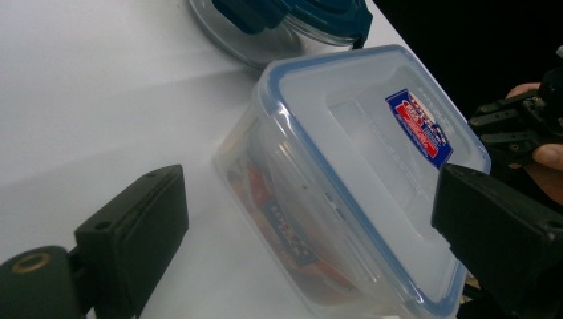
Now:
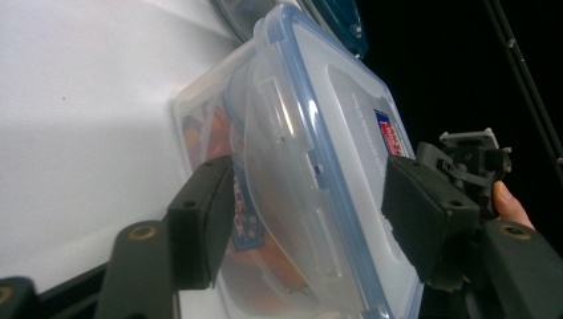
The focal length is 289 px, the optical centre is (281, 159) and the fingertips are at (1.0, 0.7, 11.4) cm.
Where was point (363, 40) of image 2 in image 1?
[363, 15]
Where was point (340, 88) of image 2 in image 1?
[342, 109]
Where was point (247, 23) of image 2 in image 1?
[251, 47]
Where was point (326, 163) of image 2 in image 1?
[340, 199]
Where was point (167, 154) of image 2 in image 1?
[225, 203]
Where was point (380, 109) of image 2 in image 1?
[394, 91]
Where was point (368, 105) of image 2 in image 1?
[378, 99]
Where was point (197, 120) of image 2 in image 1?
[237, 174]
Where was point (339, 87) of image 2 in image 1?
[341, 109]
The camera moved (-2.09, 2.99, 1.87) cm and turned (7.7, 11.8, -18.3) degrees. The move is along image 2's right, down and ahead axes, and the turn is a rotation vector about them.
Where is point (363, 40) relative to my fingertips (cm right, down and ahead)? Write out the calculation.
Match in image 1: (363, 15)
Lens distortion: small
With the camera's turn undone = (363, 15) rotated by (-7.7, -11.8, 18.3) degrees = (331, 86)
Parallax in y = 86 - 40 = 46 px
Pixels from centre = 86 - 159 = -73 px
Depth = (focal length * move down - pixels from centre * move ahead) / parallax = (289 * 2.99 - (-73) * 1.87) / 46 = (864.11 - (-136.51)) / 46 = 1000.62 / 46 = 21.8 cm
Right of the camera = (x - centre x) * depth / focal length = (363 - 281) * 21.8 / 289 = 6.2 cm
Down from the camera = (y - centre y) * depth / focal length = (40 - 159) * 21.8 / 289 = -9.0 cm
From the fingertips = (right, down, depth) - fingertips = (6.2, -9.0, 21.8) - (1.0, 0.7, 11.4) = (5.2, -9.7, 10.4) cm
If I closed now, would that point be between the fingertips? no
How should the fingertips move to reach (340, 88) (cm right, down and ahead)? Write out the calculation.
Match in image 1: (342, 109)
Lens distortion: small
With the camera's turn undone = (342, 109) rotated by (-7.7, -11.8, 18.3) degrees = (288, 160)
Parallax in y = 160 - 88 = 72 px
Pixels from centre = 160 - 159 = 1 px
Depth = (focal length * move down - pixels from centre * move ahead) / parallax = (289 * 2.99 - 1 * 1.87) / 72 = (864.11 - 1.87) / 72 = 862.24 / 72 = 12.0 cm
Right of the camera = (x - centre x) * depth / focal length = (340 - 281) * 12.0 / 289 = 2.4 cm
Down from the camera = (y - centre y) * depth / focal length = (88 - 159) * 12.0 / 289 = -2.9 cm
From the fingertips = (right, down, depth) - fingertips = (2.4, -2.9, 12.0) - (1.0, 0.7, 11.4) = (1.4, -3.6, 0.6) cm
If I closed now, would that point be between the fingertips? no
